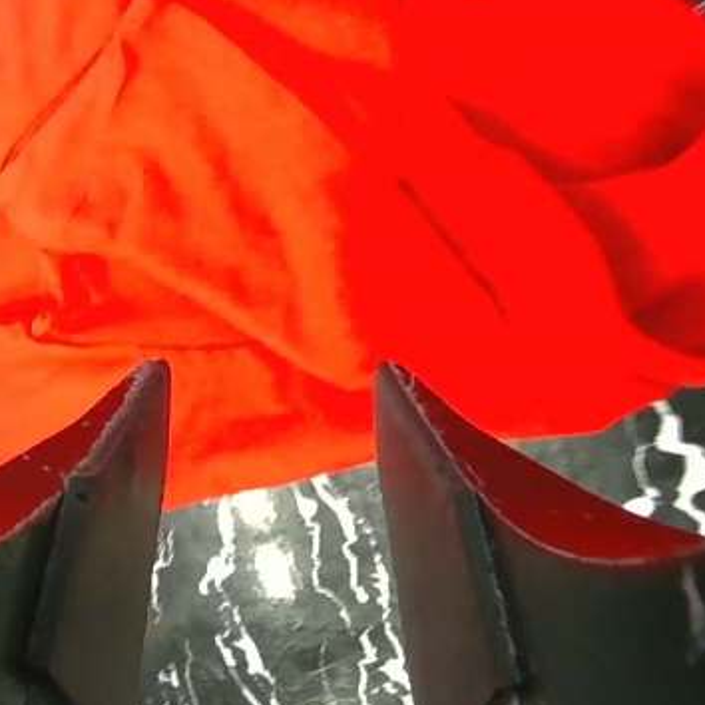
Operator: Based on this wrist cam shot, is the red cloth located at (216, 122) left of where the TCP is now? Format: JSON
Robot: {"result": true}
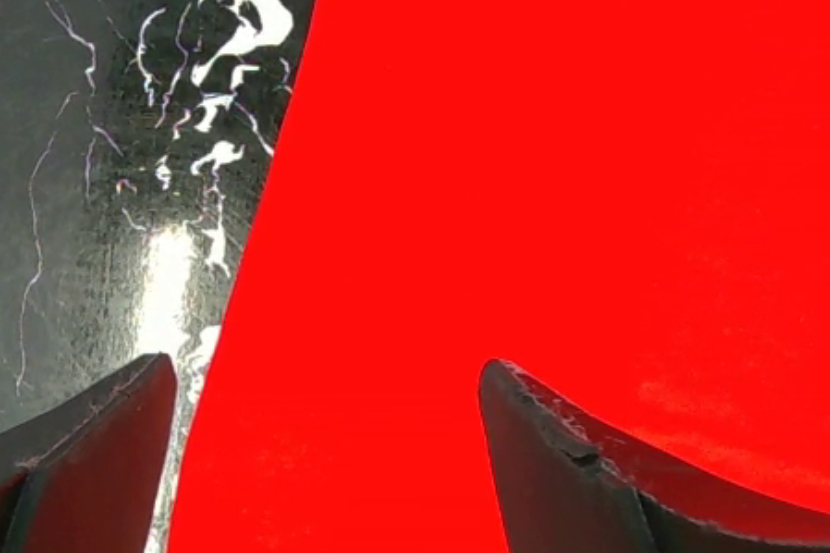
Operator: Based on this wrist cam shot, is the red cloth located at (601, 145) left of where the TCP is now? Format: JSON
Robot: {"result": false}
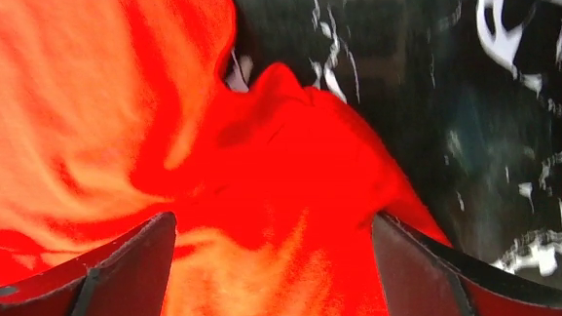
Operator: Based on this wrist cam shot, is the red cloth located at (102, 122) left of where the TCP is now? Format: JSON
Robot: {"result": true}
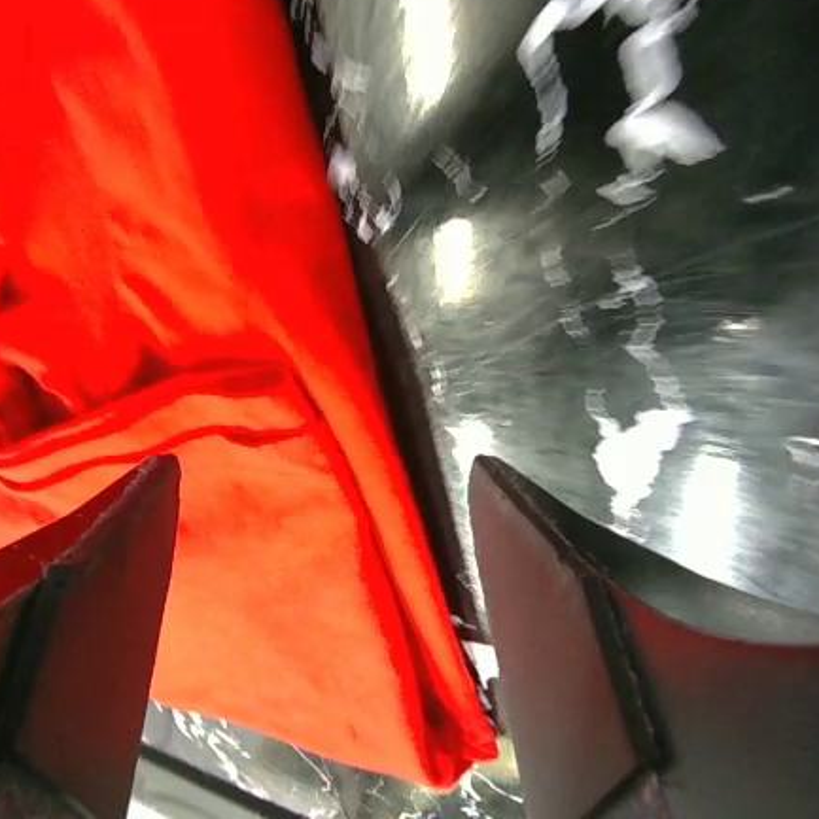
Operator: Based on this wrist cam shot, is the red cloth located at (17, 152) left of where the TCP is now? Format: JSON
Robot: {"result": true}
